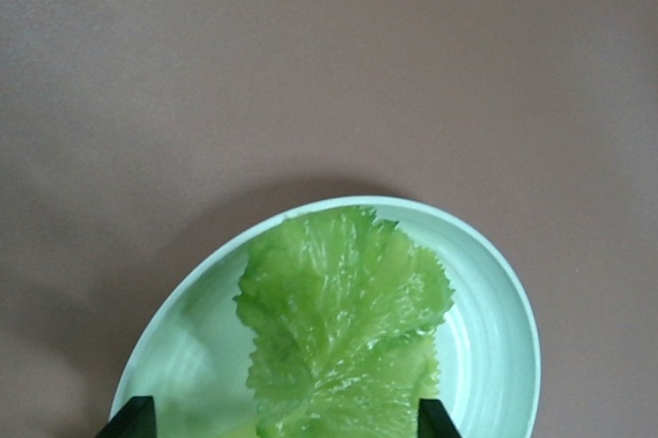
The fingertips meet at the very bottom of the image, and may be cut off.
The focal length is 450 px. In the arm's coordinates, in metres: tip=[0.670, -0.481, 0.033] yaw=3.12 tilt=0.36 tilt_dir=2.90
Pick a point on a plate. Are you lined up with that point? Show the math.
Plate: pixel (189, 359)
Where the gripper would land: (275, 404)
Gap right in the picture ≈ -0.031 m
Gap up in the picture ≈ 0.019 m
Picture right, in the arm's axes = (cos(yaw), sin(yaw)) = (cos(3.12), sin(3.12)) = (-1.000, 0.022)
Picture up, in the arm's axes = (-sin(yaw), cos(yaw)) = (-0.022, -1.000)
Move = gap right · picture right + gap up · picture up = -0.031 · (-1.000, 0.022) + 0.019 · (-0.022, -1.000) = (0.031, -0.020) m
Goal = tip + move = (0.670, -0.481) + (0.031, -0.020) = (0.701, -0.501) m
Length of the move = √(0.031² + (-0.020)²) = 0.037 m
Lined up (within 0.02 m)? 0.037 ≥ 0.02, so no
